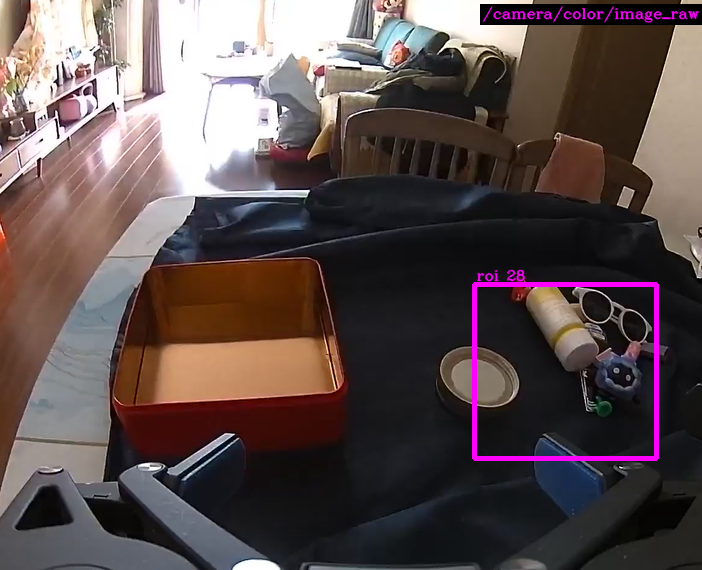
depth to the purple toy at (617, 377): 39 centimeters
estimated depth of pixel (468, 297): 53 centimeters
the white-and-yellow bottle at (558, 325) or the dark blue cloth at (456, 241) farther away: the dark blue cloth
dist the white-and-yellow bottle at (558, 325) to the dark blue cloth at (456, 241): 17 centimeters
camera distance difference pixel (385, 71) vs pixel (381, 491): 219 centimeters
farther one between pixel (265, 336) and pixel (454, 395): pixel (265, 336)
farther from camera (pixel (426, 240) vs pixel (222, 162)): pixel (222, 162)
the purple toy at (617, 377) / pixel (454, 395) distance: 17 centimeters
